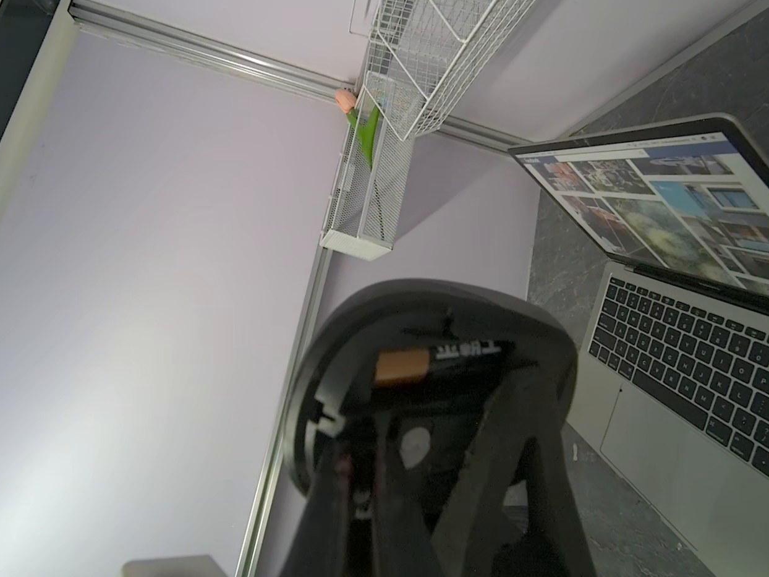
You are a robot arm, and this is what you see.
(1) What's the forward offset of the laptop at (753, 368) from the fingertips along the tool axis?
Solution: 8.3 inches
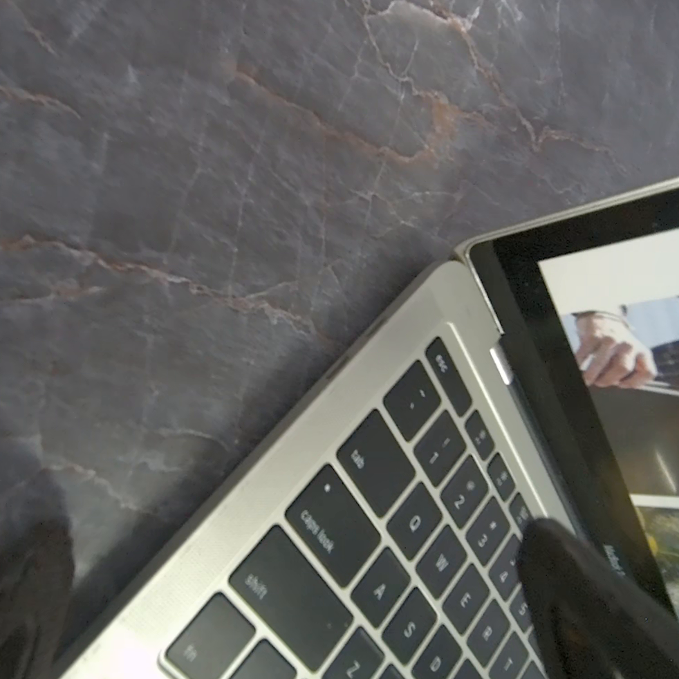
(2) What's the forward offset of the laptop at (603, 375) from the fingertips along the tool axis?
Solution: 2.0 inches
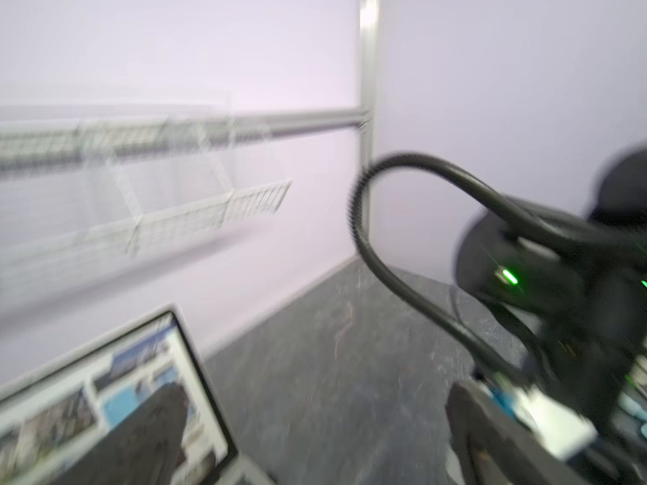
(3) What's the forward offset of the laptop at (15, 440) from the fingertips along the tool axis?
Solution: 3.4 inches
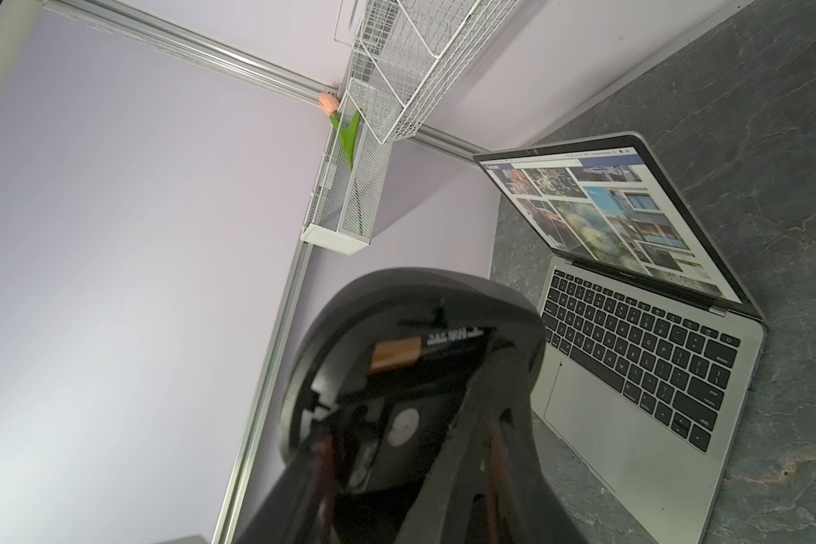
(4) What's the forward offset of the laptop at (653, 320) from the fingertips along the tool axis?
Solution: 11.1 inches
